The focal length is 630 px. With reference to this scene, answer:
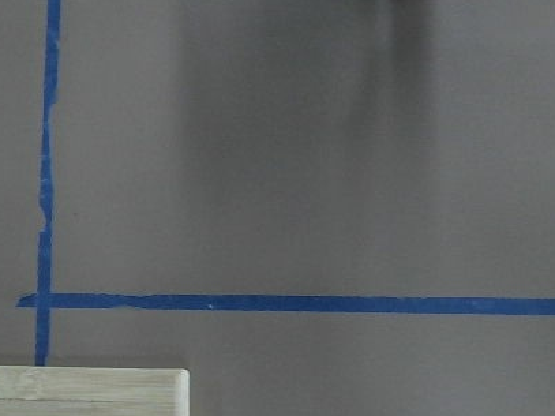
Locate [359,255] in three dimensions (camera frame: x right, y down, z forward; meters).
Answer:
(0.051, 0.030, 0.390)

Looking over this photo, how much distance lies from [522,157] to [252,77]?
175 mm

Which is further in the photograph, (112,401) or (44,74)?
(44,74)

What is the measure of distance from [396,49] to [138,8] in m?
0.17

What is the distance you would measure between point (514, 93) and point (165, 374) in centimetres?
27.4

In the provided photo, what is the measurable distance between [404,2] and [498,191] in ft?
0.44

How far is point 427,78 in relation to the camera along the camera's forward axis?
39.7 centimetres

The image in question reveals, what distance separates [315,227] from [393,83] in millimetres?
102

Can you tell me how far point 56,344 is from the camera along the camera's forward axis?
408mm

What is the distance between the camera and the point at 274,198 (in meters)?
0.40

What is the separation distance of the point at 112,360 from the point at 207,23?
0.750 ft

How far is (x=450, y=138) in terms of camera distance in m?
0.39

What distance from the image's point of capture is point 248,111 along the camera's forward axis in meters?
0.41

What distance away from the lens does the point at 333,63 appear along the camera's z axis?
1.330 ft

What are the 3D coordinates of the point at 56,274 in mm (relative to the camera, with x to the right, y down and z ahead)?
(-146, 44, 414)

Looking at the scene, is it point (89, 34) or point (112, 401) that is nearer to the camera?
point (112, 401)

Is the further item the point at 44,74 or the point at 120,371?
the point at 44,74

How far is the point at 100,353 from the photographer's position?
0.40 meters

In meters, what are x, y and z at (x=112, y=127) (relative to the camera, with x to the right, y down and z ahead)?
(-0.110, -0.053, 0.419)

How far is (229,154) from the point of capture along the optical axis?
0.41 m

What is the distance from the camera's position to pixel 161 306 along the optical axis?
1.320 feet
